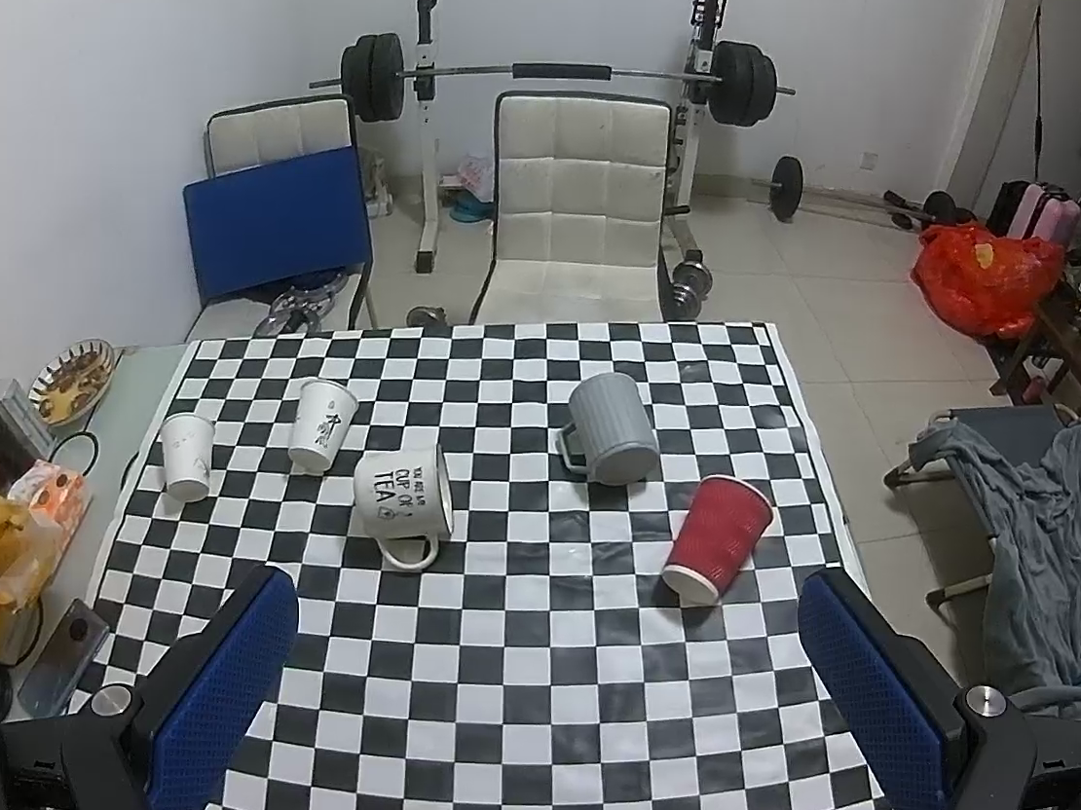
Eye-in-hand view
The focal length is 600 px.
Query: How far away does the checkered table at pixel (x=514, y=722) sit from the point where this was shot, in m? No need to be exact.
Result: 0.49 m
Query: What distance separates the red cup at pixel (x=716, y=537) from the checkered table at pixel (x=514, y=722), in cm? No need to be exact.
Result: 26 cm
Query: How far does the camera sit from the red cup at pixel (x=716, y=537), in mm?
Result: 552 mm
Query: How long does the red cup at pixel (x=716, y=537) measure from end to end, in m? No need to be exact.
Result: 0.13 m
